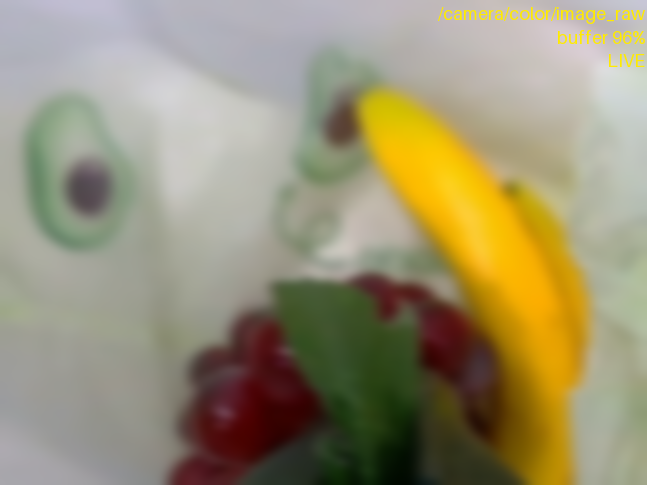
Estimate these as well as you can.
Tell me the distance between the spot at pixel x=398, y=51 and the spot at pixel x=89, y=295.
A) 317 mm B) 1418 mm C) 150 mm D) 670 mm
C
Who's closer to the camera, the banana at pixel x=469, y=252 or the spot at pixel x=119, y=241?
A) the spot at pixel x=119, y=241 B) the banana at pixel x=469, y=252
B
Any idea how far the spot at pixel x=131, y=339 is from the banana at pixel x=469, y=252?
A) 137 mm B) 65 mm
A
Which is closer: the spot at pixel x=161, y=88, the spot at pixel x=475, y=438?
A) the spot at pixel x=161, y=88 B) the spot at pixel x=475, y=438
B
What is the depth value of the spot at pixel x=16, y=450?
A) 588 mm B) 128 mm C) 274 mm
C
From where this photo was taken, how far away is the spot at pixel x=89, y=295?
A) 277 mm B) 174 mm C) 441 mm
A
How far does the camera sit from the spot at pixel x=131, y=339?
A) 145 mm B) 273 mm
B
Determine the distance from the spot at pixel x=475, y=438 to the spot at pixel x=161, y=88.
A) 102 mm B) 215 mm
B
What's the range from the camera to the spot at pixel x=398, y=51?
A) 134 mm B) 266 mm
B
